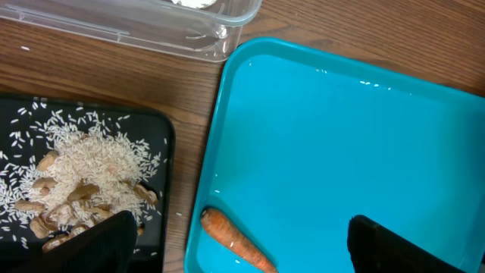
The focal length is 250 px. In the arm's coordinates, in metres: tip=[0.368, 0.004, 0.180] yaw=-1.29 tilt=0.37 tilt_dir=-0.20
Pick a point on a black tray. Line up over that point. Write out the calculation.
Black tray: pixel (147, 125)
Going straight down, the gripper lands at: (214, 147)
Offset right in the image ≈ -0.069 m
Offset up in the image ≈ 0.024 m
Image right, in the arm's axes = (cos(yaw), sin(yaw)) = (cos(-1.29), sin(-1.29)) = (0.277, -0.961)
Image up, in the arm's axes = (-sin(yaw), cos(yaw)) = (0.961, 0.277)
Move = offset right × image right + offset up × image up = -0.069 × (0.277, -0.961) + 0.024 × (0.961, 0.277) = (0.004, 0.073) m
New position = tip + move = (0.368, 0.004) + (0.004, 0.073) = (0.372, 0.077) m
Length of the move = √(0.004² + 0.073²) = 0.073 m
Lined up already (within 0.02 m)? 0.073 ≥ 0.02, so no
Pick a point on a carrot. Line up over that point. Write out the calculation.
Carrot: pixel (221, 230)
Going straight down, the gripper lands at: (214, 147)
Offset right in the image ≈ 0.006 m
Offset up in the image ≈ -0.087 m
Image right, in the arm's axes = (cos(yaw), sin(yaw)) = (cos(-1.29), sin(-1.29)) = (0.277, -0.961)
Image up, in the arm's axes = (-sin(yaw), cos(yaw)) = (0.961, 0.277)
Move = offset right × image right + offset up × image up = 0.006 × (0.277, -0.961) + (-0.087) × (0.961, 0.277) = (-0.082, -0.030) m
New position = tip + move = (0.368, 0.004) + (-0.082, -0.030) = (0.286, -0.026) m
Length of the move = √((-0.082)² + (-0.030)²) = 0.087 m
Lined up already (within 0.02 m)? 0.087 ≥ 0.02, so no
